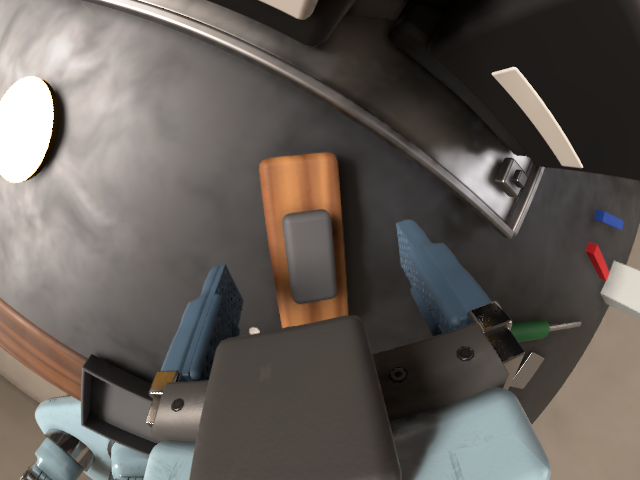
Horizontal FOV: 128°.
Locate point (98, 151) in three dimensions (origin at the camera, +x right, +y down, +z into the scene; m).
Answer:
(-0.158, -0.063, 0.155)

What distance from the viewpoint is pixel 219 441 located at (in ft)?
0.114

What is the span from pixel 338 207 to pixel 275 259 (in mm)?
52

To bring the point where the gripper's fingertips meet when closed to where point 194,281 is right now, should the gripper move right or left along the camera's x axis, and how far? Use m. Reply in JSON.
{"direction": "left", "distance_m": 0.089}

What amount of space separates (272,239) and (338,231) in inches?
1.68

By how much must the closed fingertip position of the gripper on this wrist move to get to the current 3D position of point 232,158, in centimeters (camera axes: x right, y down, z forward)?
(-5.5, -6.8, 2.2)

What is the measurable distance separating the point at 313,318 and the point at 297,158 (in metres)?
0.109

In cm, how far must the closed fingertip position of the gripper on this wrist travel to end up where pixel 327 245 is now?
2.2

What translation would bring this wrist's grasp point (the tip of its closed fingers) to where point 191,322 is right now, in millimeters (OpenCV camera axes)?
(-53, 22, -45)

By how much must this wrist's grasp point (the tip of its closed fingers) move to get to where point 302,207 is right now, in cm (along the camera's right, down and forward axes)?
(-0.8, -3.4, 1.8)

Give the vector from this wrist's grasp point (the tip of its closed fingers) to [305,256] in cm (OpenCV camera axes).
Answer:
(-0.6, -0.4, 1.6)

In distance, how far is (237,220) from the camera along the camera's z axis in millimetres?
191

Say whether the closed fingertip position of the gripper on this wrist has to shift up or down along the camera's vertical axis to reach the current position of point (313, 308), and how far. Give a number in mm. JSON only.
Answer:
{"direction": "down", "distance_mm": 34}

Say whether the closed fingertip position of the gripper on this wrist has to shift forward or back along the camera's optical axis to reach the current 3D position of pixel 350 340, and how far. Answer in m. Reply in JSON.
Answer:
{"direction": "back", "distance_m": 0.109}

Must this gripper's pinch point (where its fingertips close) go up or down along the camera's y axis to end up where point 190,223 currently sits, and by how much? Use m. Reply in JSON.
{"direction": "up", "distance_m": 0.025}

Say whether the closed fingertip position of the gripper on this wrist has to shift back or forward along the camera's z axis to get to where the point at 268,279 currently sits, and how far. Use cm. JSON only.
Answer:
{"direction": "forward", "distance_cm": 4.9}

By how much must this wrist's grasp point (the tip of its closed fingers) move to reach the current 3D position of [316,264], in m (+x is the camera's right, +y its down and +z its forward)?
(0.001, 0.001, 0.019)

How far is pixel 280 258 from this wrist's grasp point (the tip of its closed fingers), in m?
0.033

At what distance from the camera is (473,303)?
85 mm

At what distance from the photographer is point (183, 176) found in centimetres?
17.5
